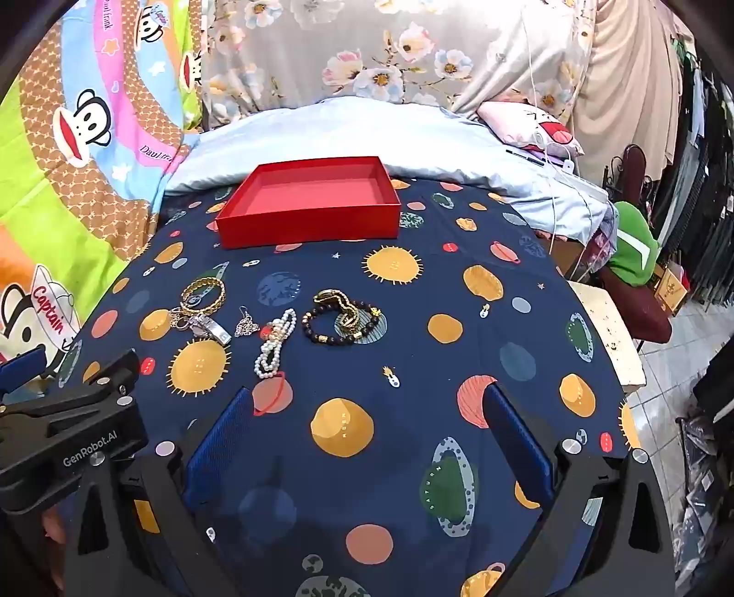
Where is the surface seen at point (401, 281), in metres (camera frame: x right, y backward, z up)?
(0.036, -0.310, 0.031)

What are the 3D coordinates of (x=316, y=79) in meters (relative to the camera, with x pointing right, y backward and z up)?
(-0.227, -0.928, 1.001)

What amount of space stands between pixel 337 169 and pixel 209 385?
454 mm

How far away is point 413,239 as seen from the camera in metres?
0.370

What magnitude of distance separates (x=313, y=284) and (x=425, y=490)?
9.01 inches

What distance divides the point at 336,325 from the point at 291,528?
0.595ft

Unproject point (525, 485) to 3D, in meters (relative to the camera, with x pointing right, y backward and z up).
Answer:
(0.050, -0.067, -0.055)

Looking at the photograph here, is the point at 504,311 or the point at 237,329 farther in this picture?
the point at 504,311

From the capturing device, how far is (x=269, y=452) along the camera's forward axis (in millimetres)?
179

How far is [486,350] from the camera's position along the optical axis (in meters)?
0.246

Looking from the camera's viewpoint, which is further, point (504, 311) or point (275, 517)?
point (504, 311)

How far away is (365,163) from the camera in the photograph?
1.654 feet

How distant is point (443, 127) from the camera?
2.990ft

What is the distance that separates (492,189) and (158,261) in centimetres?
64.7

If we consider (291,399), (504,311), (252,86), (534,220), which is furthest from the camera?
(252,86)

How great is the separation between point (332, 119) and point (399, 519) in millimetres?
1144

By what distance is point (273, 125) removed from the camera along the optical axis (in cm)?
85.3

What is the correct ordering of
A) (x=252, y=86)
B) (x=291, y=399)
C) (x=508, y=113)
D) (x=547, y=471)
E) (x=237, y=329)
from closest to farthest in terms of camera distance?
(x=547, y=471) < (x=291, y=399) < (x=237, y=329) < (x=508, y=113) < (x=252, y=86)

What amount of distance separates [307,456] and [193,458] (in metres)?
0.133

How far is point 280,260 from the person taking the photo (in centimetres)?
33.3

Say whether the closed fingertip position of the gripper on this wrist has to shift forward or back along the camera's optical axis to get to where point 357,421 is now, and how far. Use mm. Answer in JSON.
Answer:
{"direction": "forward", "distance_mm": 70}

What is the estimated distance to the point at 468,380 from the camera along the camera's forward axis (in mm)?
224

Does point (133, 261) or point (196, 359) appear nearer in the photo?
point (196, 359)

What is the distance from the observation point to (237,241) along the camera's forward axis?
34.2cm

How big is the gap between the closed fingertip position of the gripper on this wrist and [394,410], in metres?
0.089

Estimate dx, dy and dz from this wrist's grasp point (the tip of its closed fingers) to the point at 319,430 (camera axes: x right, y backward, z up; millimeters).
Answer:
(-37, -65, -52)

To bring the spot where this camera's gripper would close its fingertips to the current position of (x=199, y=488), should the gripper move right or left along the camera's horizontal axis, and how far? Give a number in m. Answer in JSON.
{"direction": "left", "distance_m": 0.050}
